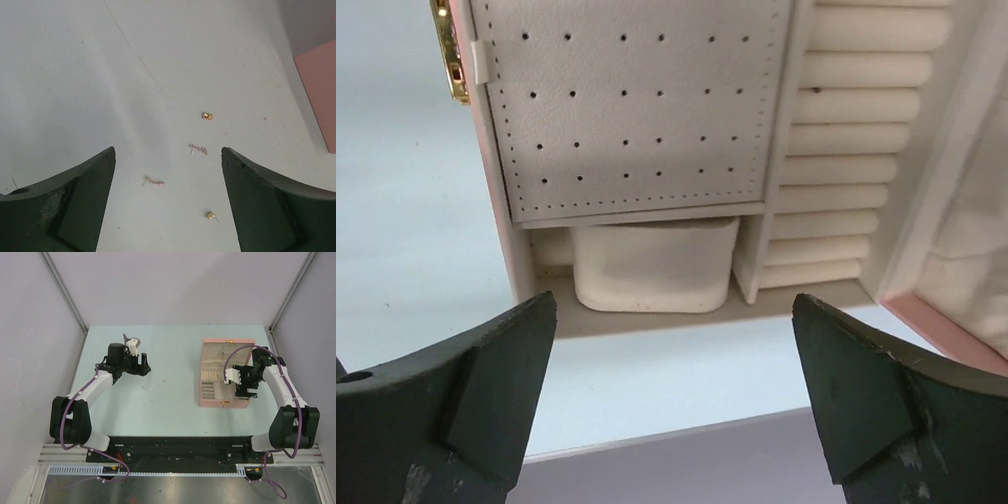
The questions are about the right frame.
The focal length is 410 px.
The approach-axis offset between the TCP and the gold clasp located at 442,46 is 3.8 cm.
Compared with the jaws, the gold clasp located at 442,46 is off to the left.
